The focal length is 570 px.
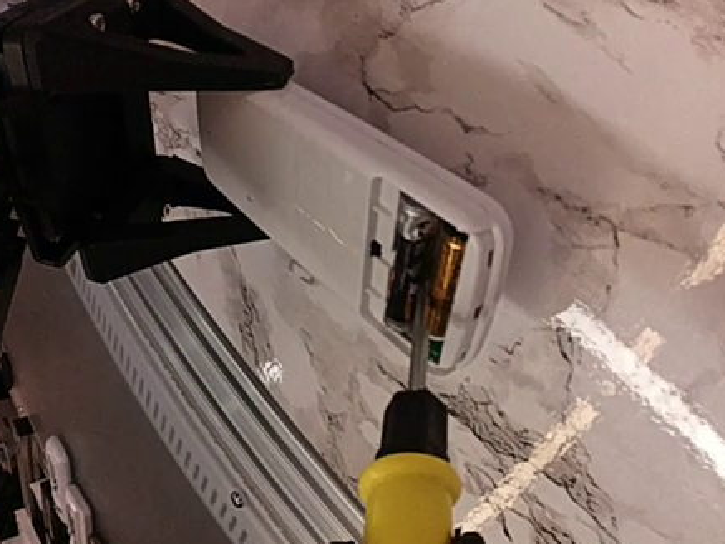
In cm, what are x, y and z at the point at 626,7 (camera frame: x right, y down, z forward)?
(7.2, -7.4, 13.5)

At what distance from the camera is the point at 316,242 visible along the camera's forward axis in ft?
0.552

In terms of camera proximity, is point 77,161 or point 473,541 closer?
point 473,541

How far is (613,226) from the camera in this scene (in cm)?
15.0

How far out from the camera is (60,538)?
2.271 ft

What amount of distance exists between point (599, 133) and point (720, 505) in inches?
4.56

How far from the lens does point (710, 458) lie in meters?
0.138

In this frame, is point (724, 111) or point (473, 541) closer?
point (473, 541)

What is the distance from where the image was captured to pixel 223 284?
28.6 cm

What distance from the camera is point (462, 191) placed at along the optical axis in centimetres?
13.1

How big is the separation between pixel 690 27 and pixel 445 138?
86 millimetres

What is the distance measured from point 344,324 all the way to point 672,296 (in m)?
0.129

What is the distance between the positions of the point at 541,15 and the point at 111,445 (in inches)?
18.31

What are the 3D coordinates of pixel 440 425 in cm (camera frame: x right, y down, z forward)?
(1.5, 2.9, 10.6)

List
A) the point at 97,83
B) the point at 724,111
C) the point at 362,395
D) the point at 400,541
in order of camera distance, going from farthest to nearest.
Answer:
the point at 362,395 > the point at 97,83 > the point at 724,111 > the point at 400,541

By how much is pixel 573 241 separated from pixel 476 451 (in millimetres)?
84

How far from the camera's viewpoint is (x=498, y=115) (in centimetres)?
16.9

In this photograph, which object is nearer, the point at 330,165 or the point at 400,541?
the point at 400,541

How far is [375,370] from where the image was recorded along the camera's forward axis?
22.3cm

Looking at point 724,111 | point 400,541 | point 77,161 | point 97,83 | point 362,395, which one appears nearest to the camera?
point 400,541

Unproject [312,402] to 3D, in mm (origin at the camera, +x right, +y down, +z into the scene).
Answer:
(-23, 58, 252)

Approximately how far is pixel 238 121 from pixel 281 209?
0.107ft

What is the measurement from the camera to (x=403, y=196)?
133 millimetres
